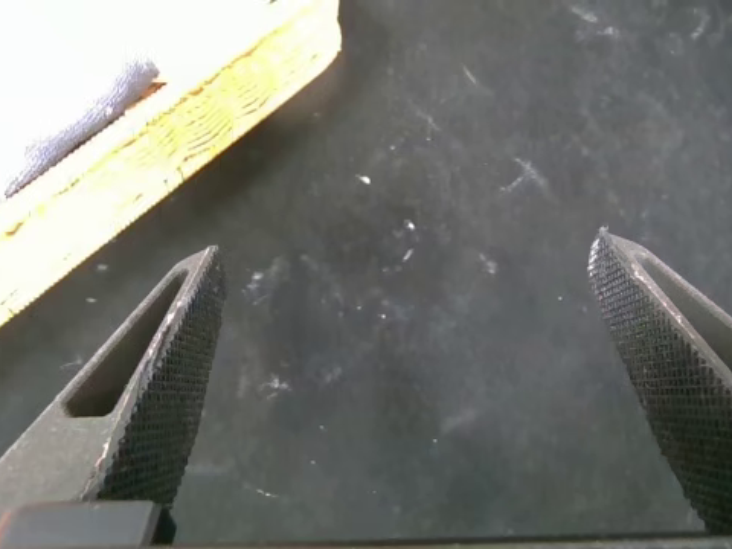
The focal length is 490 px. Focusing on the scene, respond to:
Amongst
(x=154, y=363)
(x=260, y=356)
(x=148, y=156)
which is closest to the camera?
(x=154, y=363)

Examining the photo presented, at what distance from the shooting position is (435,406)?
0.248 metres

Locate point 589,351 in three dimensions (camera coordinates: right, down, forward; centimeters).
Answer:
(12.0, 4.1, 26.3)

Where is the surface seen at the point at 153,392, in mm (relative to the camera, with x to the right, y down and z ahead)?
(-34, 19, 79)

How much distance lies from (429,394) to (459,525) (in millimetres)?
63

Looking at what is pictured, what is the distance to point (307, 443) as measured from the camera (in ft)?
0.782

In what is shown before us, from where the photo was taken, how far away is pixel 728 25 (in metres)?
0.327

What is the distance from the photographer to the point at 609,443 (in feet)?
0.831

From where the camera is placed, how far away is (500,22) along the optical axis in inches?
12.15

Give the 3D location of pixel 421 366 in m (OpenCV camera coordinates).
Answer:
(0.029, 0.047, 0.252)

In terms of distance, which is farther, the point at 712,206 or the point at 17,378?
the point at 712,206

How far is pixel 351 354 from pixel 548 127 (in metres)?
0.179

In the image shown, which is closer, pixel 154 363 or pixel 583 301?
pixel 154 363

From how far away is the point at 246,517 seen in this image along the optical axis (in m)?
0.229

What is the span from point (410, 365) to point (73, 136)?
7.23 inches

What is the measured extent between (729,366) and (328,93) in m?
0.249

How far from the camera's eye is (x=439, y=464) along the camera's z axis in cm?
24.2

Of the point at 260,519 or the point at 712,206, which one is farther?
the point at 712,206

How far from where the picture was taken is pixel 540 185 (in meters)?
0.284

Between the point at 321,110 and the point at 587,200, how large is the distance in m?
0.163

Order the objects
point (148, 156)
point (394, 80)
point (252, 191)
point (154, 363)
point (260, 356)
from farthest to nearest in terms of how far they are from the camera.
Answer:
point (394, 80) → point (252, 191) → point (260, 356) → point (148, 156) → point (154, 363)

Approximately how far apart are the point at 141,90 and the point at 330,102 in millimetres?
106

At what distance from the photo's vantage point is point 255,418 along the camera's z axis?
9.42 inches
